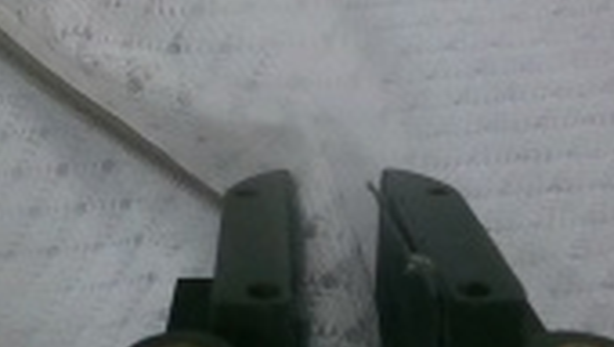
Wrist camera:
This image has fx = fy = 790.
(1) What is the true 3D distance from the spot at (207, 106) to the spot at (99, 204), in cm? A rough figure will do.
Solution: 2 centimetres
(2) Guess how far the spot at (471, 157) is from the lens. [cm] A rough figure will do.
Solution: 11 centimetres
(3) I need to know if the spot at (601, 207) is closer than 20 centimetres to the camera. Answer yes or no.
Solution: Yes
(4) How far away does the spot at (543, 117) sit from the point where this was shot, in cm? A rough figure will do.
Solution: 11 centimetres
